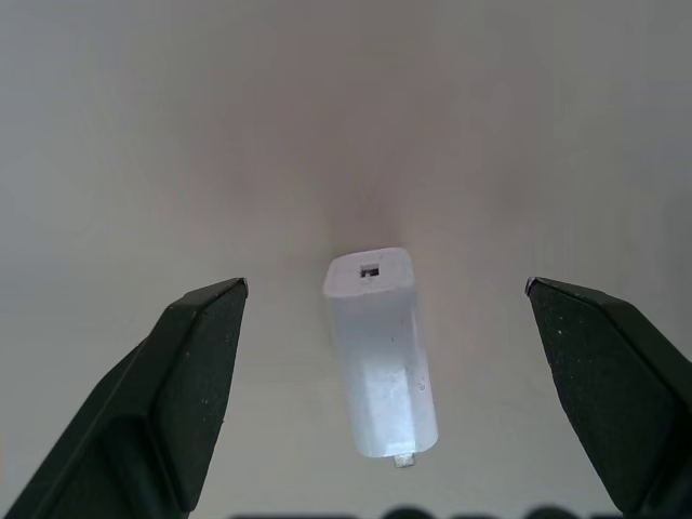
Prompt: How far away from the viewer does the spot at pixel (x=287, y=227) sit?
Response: 12.9 cm or so.

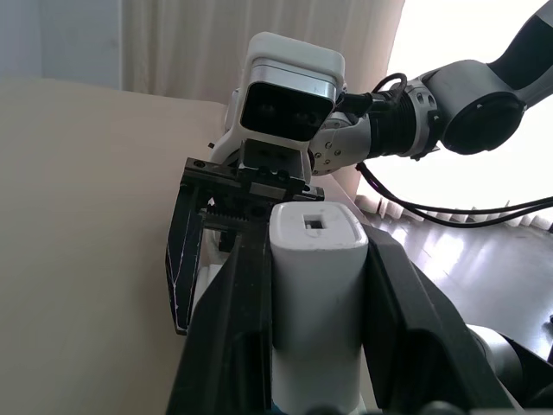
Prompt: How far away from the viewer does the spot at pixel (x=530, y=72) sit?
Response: 25.6 cm or so.

